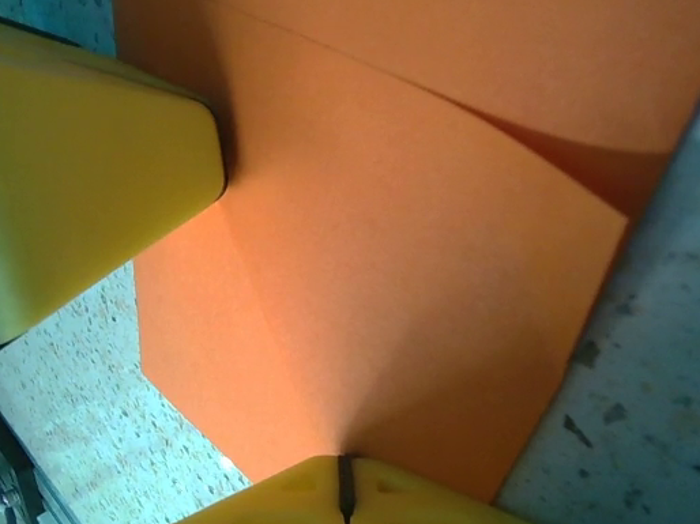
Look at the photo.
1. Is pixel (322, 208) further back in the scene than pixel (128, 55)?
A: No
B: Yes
A
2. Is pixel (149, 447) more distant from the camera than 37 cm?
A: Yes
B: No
B
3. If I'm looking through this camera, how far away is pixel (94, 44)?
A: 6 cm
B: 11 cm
B
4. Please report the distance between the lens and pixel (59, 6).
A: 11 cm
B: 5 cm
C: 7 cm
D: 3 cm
A
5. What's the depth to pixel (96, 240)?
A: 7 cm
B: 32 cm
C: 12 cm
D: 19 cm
A
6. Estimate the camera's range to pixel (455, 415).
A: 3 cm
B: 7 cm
B
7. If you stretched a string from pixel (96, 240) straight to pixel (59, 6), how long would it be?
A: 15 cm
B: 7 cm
B
